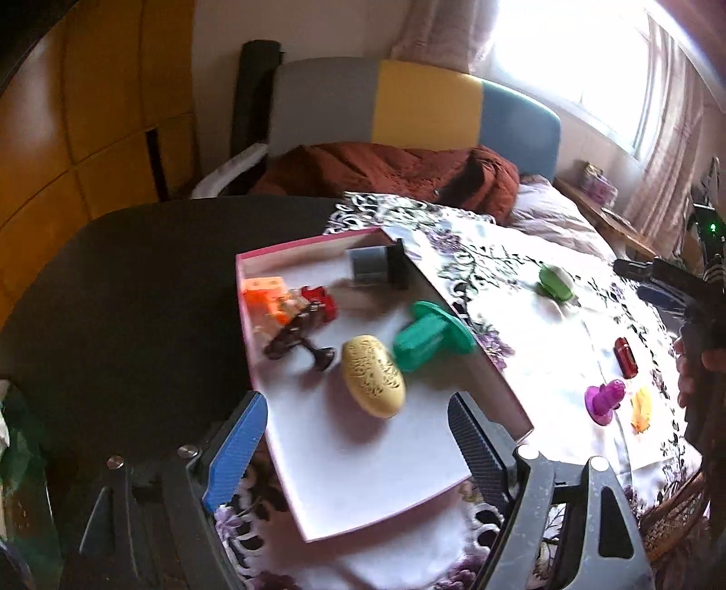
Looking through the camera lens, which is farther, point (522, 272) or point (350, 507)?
point (522, 272)

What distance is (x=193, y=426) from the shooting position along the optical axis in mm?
196

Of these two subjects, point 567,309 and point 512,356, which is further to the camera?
point 567,309

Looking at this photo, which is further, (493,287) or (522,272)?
(522,272)

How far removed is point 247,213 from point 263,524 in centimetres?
45.6

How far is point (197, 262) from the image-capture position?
1.125 feet

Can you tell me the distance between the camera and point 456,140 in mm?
796

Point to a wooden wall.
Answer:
(68,114)

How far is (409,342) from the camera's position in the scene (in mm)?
229

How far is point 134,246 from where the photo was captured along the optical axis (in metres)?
0.37

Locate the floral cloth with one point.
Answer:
(522,318)

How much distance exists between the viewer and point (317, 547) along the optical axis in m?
0.14

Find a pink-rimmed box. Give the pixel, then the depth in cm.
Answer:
[508, 386], 20.4 cm

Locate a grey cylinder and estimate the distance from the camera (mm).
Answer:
(370, 268), 287 mm

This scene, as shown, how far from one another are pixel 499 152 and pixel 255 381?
1.07m

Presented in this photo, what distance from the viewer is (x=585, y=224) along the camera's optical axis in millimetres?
585

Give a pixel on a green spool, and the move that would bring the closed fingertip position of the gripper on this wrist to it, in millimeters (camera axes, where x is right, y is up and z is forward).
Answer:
[429, 336], offset (62, 18, 102)

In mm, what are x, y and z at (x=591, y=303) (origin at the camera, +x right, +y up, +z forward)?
(418, 25, 368)

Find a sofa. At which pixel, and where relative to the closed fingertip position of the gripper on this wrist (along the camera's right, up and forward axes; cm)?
[409,114], offset (17.8, 73.0, 63.0)

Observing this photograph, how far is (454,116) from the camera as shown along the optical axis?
747mm

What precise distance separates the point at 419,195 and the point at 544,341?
484mm

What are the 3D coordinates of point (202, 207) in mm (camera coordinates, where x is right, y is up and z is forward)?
(-304, 217, 459)

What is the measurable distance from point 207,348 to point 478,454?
257 mm
